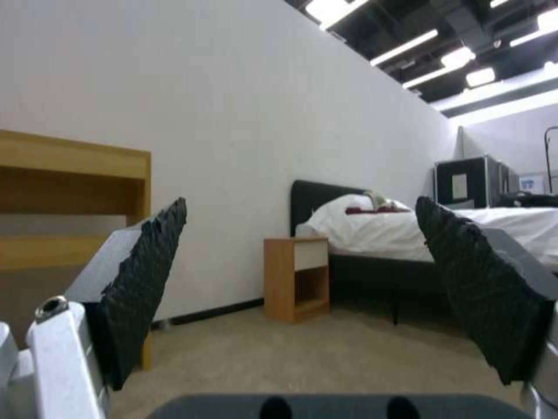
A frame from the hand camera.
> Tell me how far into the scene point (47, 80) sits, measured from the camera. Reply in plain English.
From where the picture was taken, point (47, 80) is about 149 centimeters away.
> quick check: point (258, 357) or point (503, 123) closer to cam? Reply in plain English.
Between point (503, 123) and point (258, 357), the nearer to the camera turns out to be point (258, 357).
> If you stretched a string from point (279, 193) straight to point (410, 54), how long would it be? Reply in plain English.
In the real scene, point (279, 193) and point (410, 54) are separated by 504 centimeters, point to point.
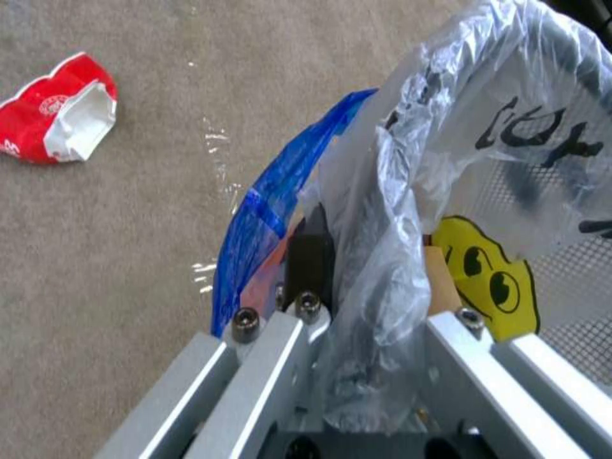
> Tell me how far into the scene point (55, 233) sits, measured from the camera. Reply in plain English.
From where the picture was taken, point (55, 233) is about 37 centimeters away.
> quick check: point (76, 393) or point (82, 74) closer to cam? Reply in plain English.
Between point (82, 74) and point (76, 393), the nearer to the camera turns out to be point (76, 393).
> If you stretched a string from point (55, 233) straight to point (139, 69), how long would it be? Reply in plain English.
In the real scene, point (55, 233) and point (139, 69) are separated by 23 centimeters, point to point.
